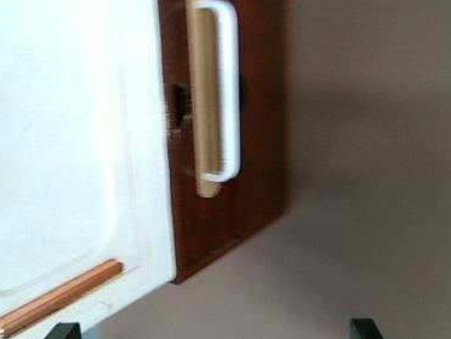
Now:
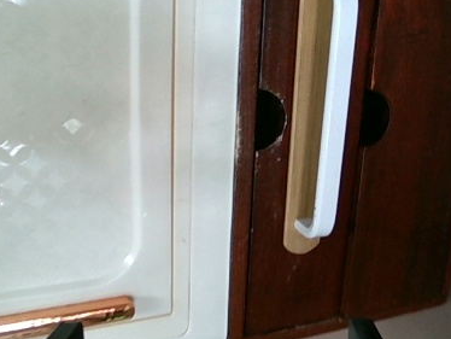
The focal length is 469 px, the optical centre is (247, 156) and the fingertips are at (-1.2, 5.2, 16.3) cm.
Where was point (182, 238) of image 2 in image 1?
[141, 204]
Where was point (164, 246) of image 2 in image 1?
[131, 214]
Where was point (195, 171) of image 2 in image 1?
[143, 151]
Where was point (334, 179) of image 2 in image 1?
[234, 137]
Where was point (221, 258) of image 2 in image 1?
[165, 214]
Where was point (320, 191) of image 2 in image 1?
[227, 146]
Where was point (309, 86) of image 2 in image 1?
[202, 76]
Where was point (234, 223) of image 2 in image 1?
[171, 185]
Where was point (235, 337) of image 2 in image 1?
[181, 270]
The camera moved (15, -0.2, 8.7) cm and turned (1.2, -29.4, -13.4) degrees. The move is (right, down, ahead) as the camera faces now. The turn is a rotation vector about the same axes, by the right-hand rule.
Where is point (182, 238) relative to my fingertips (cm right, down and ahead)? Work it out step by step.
Match in image 1: (141, 204)
Lens distortion: small
Corrected for the turn = (141, 204) rotated by (-1.2, 29.4, 13.4) degrees = (375, 217)
Shift in x = 375 - 182 = 193 px
Pixels from centre = 375 - 247 = 128 px
Depth = (focal length * move right - pixels from centre * move ahead) / shift = (469 * 15 - 128 * 8.7) / 193 = (7035 - 1113.6) / 193 = 5921.4 / 193 = 30.7 cm
Right of the camera = (x - centre x) * depth / focal length = (182 - 247) * 30.7 / 469 = -4.3 cm
Down from the camera = (y - centre y) * depth / focal length = (238 - 156) * 30.7 / 469 = 5.4 cm
From the fingertips = (right, down, depth) - fingertips = (-4.3, 5.4, 30.7) - (-1.2, 5.2, 16.3) = (-3.1, 0.2, 14.4) cm
Between the fingers? no
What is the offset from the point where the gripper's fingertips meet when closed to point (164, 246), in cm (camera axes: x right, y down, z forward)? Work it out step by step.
Match in image 1: (131, 214)
Lens distortion: small
Corrected for the turn = (131, 214) rotated by (-1.2, 29.4, 13.4) degrees = (363, 224)
Shift in x = 363 - 164 = 199 px
Pixels from centre = 363 - 247 = 116 px
Depth = (focal length * move right - pixels from centre * move ahead) / shift = (469 * 15 - 116 * 8.7) / 199 = (7035 - 1009.2) / 199 = 6025.8 / 199 = 30.3 cm
Right of the camera = (x - centre x) * depth / focal length = (164 - 247) * 30.3 / 469 = -5.4 cm
Down from the camera = (y - centre y) * depth / focal length = (246 - 156) * 30.3 / 469 = 5.8 cm
From the fingertips = (right, down, depth) - fingertips = (-5.4, 5.8, 30.3) - (-1.2, 5.2, 16.3) = (-4.2, 0.6, 14.0) cm
Between the fingers? no
